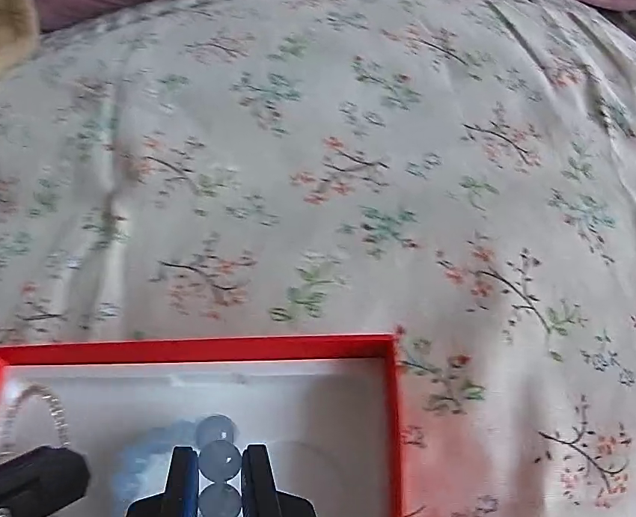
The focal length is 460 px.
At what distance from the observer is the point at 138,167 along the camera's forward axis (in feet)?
0.941

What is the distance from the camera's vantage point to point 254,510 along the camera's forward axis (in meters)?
0.085

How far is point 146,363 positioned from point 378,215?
150mm

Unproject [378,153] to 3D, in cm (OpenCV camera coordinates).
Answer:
(3.9, -6.6, 28.7)

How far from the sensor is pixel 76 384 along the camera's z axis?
0.172 m

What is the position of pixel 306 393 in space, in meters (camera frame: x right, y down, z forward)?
(-0.004, 0.050, 0.167)

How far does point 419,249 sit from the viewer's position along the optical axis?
24.3cm

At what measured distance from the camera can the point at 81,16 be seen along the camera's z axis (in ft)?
1.522

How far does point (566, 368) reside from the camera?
0.202 meters

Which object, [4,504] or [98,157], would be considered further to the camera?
[98,157]

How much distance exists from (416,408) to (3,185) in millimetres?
333

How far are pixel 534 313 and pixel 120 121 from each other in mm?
290

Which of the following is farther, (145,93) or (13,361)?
(145,93)

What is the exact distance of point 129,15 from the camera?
40.7cm

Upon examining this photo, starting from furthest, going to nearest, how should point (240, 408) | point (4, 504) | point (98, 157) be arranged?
point (98, 157) > point (240, 408) > point (4, 504)

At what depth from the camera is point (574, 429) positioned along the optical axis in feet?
0.599

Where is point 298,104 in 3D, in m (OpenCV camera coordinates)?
(-0.009, -0.103, 0.298)

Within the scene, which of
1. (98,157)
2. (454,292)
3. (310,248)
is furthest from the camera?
(98,157)

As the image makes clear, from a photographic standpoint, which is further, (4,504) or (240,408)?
(240,408)

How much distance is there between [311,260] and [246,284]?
3.6cm

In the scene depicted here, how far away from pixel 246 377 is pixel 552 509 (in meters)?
0.144

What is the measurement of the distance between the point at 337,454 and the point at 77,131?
0.289 metres

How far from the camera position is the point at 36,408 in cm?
16.6
